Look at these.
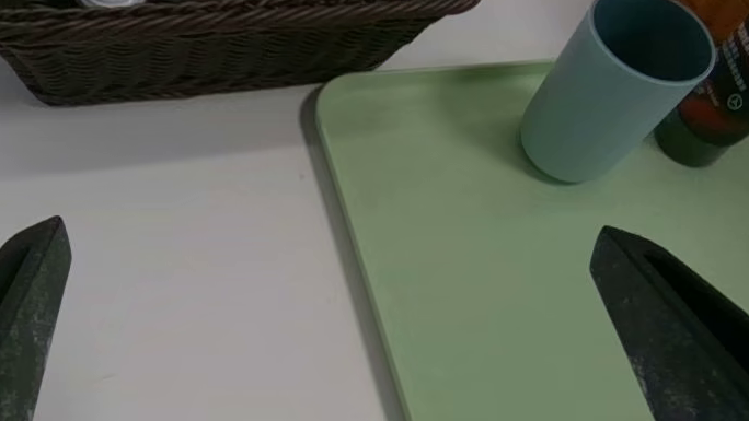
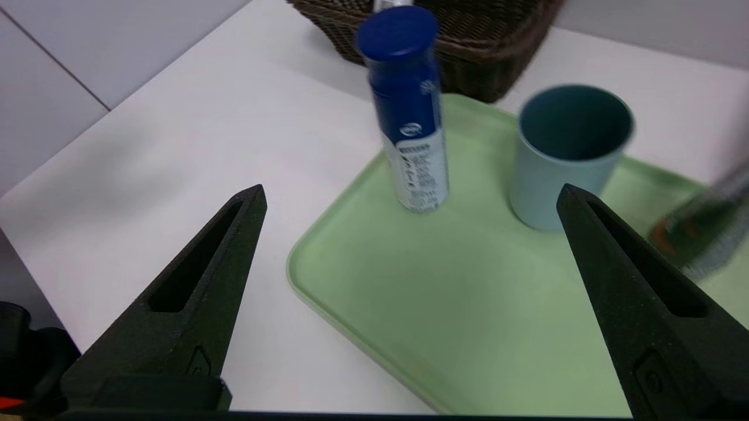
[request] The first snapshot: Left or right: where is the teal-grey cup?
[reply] Right.
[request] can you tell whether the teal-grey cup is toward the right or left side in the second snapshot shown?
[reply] Right.
